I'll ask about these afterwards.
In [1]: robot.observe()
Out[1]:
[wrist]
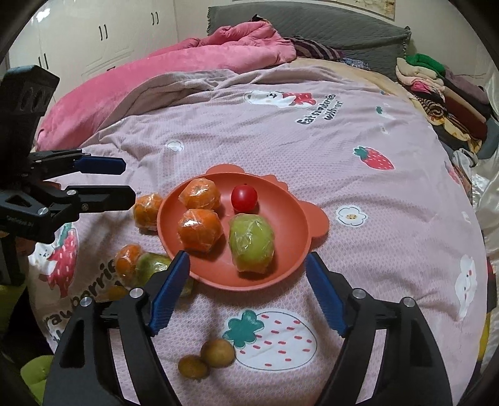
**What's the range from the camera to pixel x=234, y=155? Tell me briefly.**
26.1 centimetres from the camera.

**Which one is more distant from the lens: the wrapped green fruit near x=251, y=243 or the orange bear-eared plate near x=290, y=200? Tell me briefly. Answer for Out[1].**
Looks like the orange bear-eared plate.

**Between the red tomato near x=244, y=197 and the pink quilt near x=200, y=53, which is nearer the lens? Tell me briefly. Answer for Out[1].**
I'd say the red tomato.

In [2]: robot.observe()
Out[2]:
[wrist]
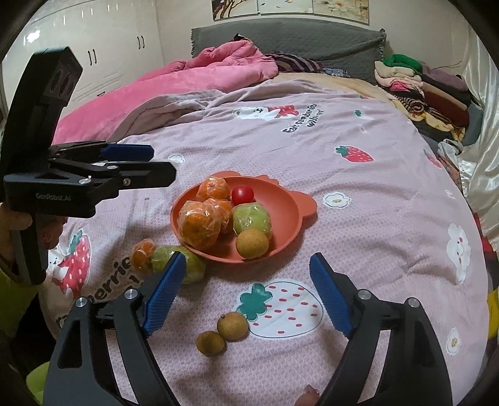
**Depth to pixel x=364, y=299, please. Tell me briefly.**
Its depth is about 6.6 centimetres.

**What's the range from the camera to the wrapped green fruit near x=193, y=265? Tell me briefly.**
The depth is 16.3 centimetres.

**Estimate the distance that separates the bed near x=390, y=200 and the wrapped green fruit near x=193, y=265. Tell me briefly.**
approx 25.6 centimetres

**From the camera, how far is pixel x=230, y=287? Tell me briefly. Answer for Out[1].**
I'd estimate 12.6 centimetres.

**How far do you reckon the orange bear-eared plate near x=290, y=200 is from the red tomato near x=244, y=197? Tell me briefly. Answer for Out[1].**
I get 4.8 centimetres.

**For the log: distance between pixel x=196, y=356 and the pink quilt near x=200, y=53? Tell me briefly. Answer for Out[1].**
They're about 71.4 centimetres apart.

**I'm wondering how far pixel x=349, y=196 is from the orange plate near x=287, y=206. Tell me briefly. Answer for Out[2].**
I get 8.6 centimetres.

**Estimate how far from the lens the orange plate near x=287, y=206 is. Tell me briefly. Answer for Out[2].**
Roughly 21.7 centimetres.

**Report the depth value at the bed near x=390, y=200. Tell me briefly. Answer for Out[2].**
That's 20.9 centimetres.

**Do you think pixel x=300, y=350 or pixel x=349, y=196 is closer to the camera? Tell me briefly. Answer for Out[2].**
Pixel x=300, y=350 is nearer.

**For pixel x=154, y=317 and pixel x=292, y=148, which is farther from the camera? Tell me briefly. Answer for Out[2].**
Pixel x=292, y=148 sits farther back.

